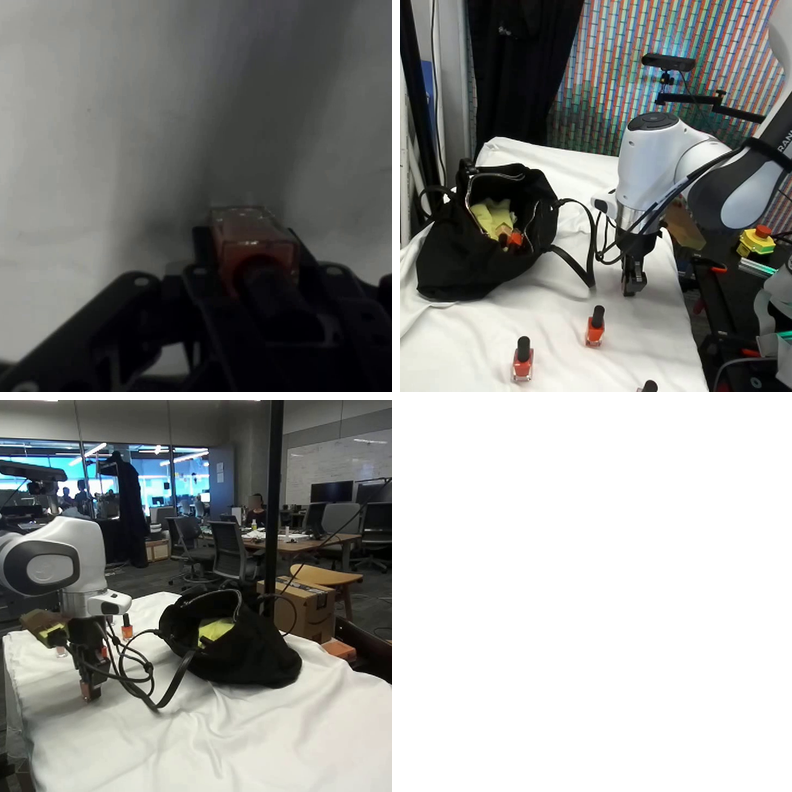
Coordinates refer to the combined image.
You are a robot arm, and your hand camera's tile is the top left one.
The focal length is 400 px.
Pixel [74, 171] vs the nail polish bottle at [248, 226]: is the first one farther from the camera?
Yes

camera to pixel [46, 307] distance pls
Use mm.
Approximately 183 millimeters.

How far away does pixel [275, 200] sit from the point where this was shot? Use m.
The depth is 0.178 meters.

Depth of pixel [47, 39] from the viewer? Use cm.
Roughly 15.9 centimeters.

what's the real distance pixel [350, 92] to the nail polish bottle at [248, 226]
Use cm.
My estimate is 7.3 centimeters.

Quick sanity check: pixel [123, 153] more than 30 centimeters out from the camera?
No

